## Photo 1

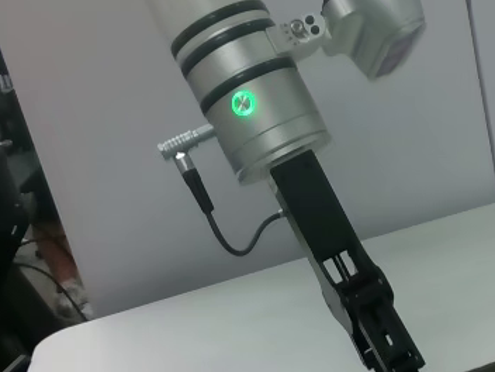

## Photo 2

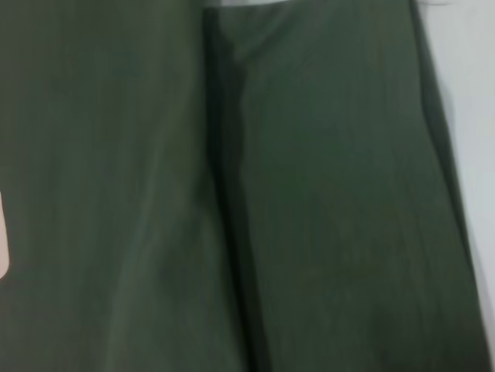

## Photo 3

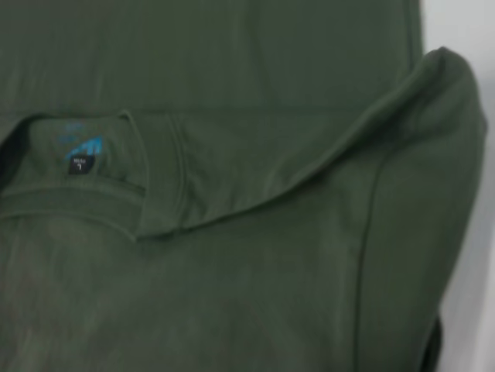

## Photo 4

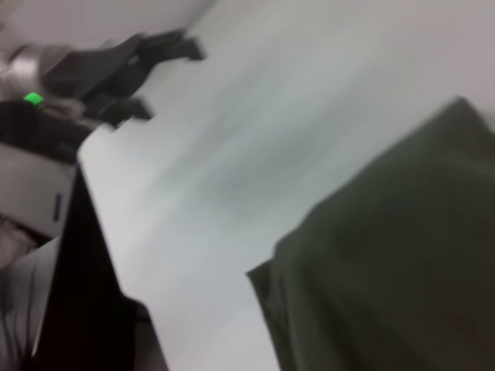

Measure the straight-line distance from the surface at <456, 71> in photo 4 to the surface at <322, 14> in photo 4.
240 mm
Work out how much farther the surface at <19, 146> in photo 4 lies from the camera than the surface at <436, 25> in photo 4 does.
1165 mm
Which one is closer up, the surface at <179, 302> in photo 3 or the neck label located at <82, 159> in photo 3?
The surface at <179, 302> in photo 3
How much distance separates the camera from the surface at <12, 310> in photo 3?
314 mm
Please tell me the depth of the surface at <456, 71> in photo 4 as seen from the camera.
423 mm
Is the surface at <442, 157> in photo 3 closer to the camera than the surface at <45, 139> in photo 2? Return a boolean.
True
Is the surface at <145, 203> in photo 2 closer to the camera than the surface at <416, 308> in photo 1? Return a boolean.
True
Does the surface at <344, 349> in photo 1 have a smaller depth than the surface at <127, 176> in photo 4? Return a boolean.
True
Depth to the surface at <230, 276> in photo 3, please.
260 mm
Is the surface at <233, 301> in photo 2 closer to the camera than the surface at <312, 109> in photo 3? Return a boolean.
True
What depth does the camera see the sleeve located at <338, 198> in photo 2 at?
215 mm
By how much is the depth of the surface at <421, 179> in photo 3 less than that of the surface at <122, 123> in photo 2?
35 mm
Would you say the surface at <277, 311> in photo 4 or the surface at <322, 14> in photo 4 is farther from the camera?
The surface at <322, 14> in photo 4
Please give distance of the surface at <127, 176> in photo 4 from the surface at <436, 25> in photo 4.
443 mm
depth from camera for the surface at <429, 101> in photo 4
423 mm
